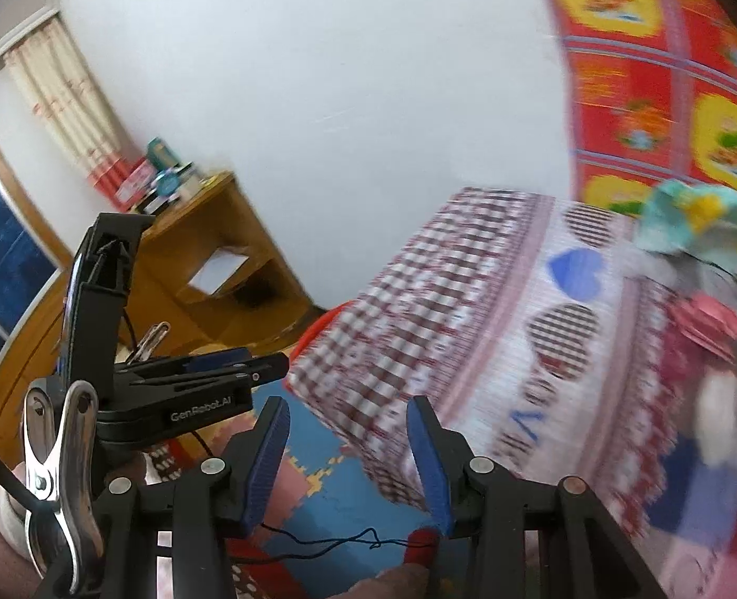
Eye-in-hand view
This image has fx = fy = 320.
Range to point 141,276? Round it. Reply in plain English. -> That's 1.22 metres.
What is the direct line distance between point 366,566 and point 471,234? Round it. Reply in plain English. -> They're about 0.95 metres apart.
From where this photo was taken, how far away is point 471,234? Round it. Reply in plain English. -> Approximately 0.39 metres.
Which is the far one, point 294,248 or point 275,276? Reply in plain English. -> Farther: point 275,276
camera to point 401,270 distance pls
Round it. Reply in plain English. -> 0.40 metres or so.
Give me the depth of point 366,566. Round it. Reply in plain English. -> Point 366,566 sits about 0.73 metres away.
